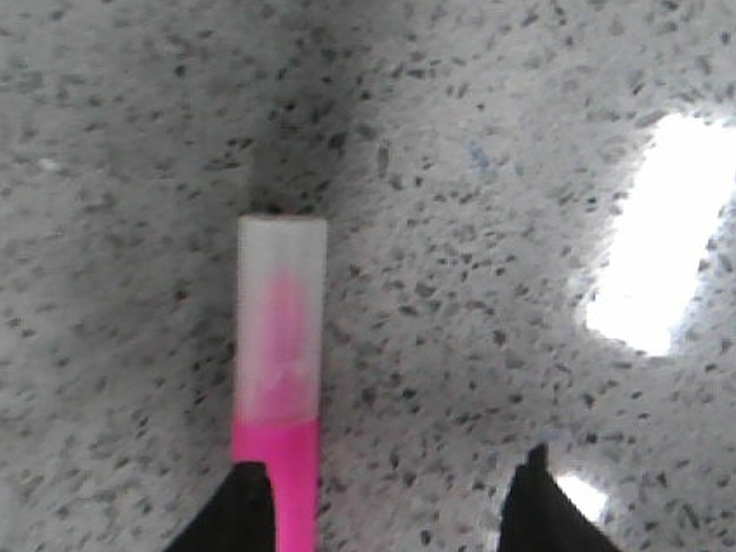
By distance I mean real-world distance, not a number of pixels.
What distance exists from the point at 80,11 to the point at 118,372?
65 mm

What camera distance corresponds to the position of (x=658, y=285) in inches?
5.72

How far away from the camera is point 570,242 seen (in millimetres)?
146

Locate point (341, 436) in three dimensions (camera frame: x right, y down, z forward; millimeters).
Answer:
(-5, 29, 156)

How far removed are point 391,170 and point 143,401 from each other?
0.206 ft

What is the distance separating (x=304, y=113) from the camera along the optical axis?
15.0cm

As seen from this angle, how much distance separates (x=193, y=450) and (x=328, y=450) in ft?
0.084

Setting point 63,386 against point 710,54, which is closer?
point 710,54

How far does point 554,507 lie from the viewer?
0.326 ft

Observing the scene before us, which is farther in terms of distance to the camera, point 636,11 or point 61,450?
point 61,450

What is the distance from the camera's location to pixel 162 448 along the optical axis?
161mm

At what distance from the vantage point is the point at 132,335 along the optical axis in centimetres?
15.9

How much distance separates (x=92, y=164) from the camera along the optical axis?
156 mm

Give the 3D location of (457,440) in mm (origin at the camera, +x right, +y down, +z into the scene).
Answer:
(16, 30, 153)

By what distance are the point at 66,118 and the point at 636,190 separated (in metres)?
0.100

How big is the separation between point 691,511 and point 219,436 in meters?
0.086

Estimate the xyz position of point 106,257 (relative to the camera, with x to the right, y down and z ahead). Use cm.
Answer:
(-4.7, -0.3, 15.7)

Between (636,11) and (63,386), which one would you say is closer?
(636,11)

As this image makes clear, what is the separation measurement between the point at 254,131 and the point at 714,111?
78 millimetres

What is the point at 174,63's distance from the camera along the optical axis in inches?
5.96

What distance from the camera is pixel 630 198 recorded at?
144 mm
